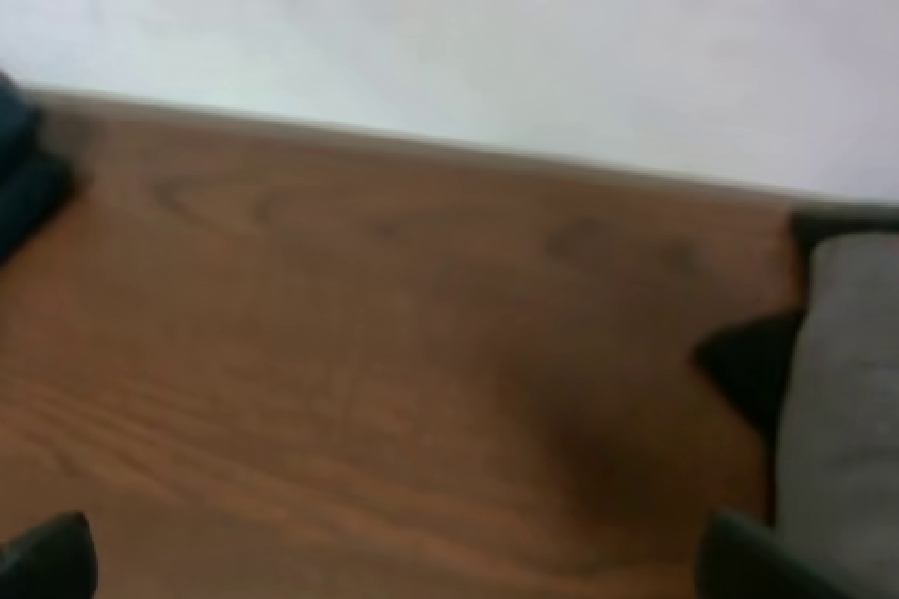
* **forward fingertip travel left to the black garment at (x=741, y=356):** 12 inches
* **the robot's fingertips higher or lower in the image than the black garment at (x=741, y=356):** lower
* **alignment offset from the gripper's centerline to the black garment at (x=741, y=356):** 9 inches to the right, 4 inches down
